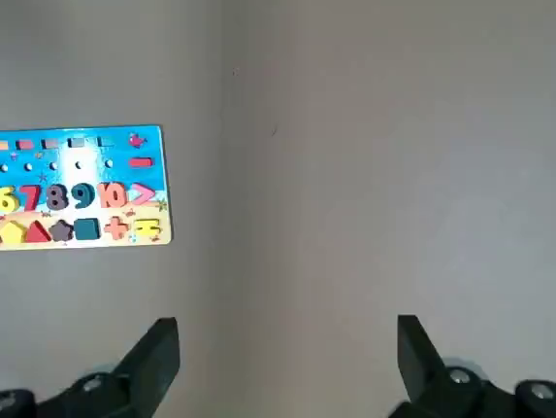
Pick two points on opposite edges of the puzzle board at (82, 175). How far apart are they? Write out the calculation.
True size ≈ 17.8 cm
Endpoints: (81, 129), (86, 246)
Apparent size = √((86 − 81)² + (246 − 129)²) = 117 px
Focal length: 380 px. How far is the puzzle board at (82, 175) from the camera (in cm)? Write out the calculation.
Depth = focal length × true size ÷ apparent size = 380 × 17.8 ÷ 117 = 57.8 cm
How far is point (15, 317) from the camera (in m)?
0.596
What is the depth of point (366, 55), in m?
0.527
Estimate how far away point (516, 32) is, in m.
0.519
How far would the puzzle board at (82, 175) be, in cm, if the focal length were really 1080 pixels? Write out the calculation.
Depth = focal length × true size ÷ apparent size = 1080 × 17.8 ÷ 117 = 164.3 cm
